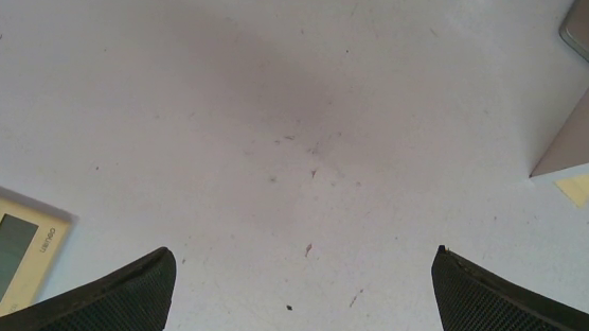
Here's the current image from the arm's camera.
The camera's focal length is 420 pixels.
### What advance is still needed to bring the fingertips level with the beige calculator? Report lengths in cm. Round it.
8 cm

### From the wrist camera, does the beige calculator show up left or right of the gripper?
Left

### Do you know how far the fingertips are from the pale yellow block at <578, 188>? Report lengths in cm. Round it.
37 cm

